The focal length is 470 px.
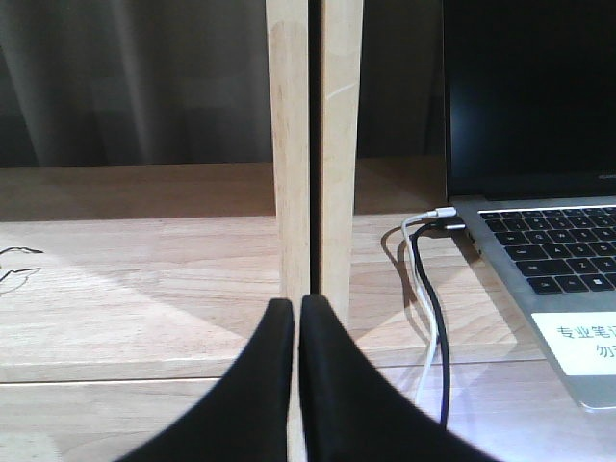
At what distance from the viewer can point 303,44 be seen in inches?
8.20

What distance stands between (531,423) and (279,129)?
0.293 meters

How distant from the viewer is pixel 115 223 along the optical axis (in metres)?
0.450

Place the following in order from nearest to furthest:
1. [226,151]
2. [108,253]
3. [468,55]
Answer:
[108,253]
[468,55]
[226,151]

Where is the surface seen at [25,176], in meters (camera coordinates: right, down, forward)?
(-0.314, -0.041, 0.555)

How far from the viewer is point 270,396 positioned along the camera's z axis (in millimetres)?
75

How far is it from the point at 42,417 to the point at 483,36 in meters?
0.470

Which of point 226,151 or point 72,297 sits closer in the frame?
point 72,297

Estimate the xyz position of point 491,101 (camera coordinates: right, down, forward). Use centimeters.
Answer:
(18.0, -10.2, 44.3)

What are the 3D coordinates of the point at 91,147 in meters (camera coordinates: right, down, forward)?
(-0.281, -0.088, 0.656)

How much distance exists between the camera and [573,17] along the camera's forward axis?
43.3 cm

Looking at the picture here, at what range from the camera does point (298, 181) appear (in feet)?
0.804

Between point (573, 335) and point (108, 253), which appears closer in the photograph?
point (573, 335)

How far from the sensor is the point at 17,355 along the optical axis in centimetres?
31.0

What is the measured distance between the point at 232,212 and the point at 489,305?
242mm

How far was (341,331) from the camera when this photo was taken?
0.318ft

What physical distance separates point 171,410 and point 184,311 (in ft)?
0.219

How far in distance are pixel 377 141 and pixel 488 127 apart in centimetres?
20.2

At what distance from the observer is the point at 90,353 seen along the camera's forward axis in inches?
12.21

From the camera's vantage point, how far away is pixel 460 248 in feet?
1.322

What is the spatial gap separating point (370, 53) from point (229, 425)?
56.3cm

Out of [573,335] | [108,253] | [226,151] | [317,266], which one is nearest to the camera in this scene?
[317,266]
